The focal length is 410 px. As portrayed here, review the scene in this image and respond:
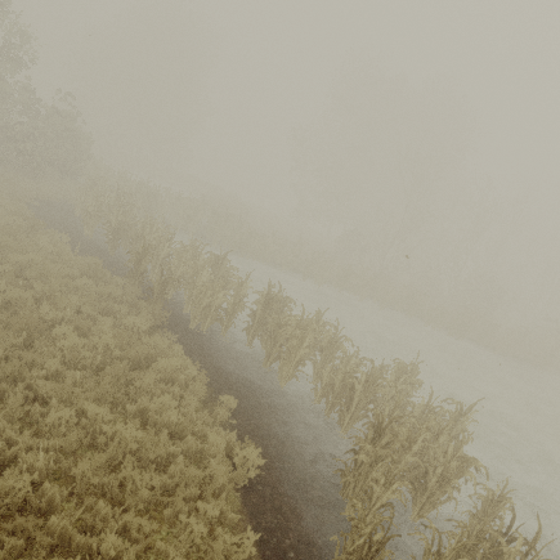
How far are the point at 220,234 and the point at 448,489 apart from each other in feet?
62.1

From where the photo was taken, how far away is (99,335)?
29.3 feet

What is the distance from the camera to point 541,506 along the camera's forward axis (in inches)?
395

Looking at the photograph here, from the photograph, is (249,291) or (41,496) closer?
(41,496)

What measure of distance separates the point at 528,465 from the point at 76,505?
41.2 ft

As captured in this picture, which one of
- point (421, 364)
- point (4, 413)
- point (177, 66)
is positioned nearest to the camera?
point (4, 413)

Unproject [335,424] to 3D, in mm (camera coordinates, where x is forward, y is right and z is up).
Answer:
(9824, 1335, -3559)

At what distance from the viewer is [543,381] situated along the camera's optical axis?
23059 mm

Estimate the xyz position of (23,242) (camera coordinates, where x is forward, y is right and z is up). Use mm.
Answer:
(12314, -7826, 1087)

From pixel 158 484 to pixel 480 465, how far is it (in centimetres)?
546

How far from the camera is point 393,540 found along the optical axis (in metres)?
6.77

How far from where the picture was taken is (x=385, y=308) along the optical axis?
25889 mm

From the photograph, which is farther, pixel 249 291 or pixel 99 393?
pixel 249 291

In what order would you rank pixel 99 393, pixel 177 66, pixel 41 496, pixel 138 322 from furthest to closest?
1. pixel 177 66
2. pixel 138 322
3. pixel 99 393
4. pixel 41 496

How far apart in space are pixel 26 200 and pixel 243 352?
41.4ft

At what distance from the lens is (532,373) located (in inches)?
936

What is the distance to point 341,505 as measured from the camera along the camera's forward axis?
279 inches

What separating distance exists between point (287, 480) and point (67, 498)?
12.1ft

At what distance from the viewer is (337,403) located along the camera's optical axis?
9.81 meters

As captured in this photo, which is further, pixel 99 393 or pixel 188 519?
pixel 99 393

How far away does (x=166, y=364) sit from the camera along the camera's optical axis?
27.2 feet

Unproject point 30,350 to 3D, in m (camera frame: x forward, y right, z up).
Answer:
(7.40, -4.71, -1.35)

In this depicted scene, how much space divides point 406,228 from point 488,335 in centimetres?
981
